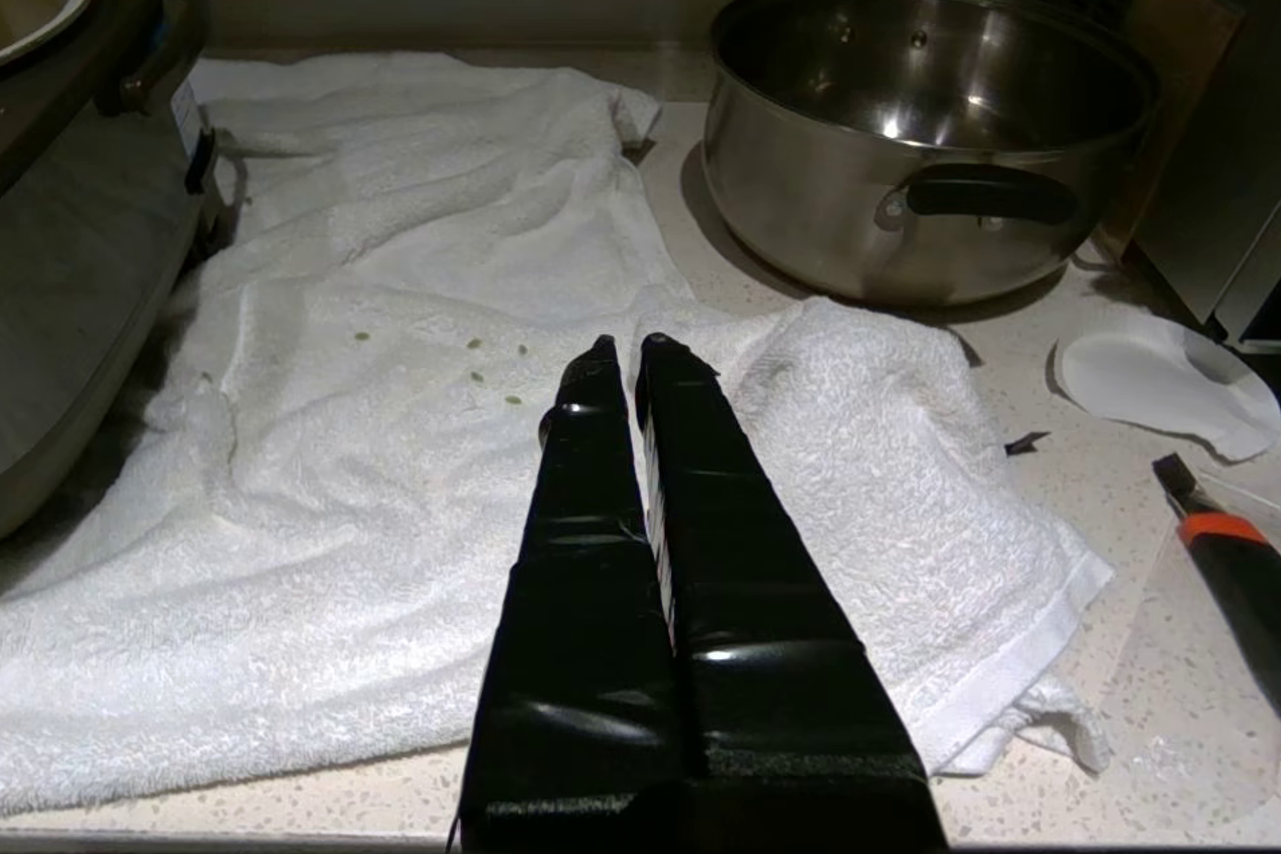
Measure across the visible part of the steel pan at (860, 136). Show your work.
Actual size ≈ 21.6 cm
Endpoints: (705, 123), (1123, 159)
Apparent size = sqrt((1123 - 705)^2 + (159 - 123)^2) = 420 px
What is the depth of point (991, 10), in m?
0.558
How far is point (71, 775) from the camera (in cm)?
29.1
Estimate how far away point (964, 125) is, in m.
0.574
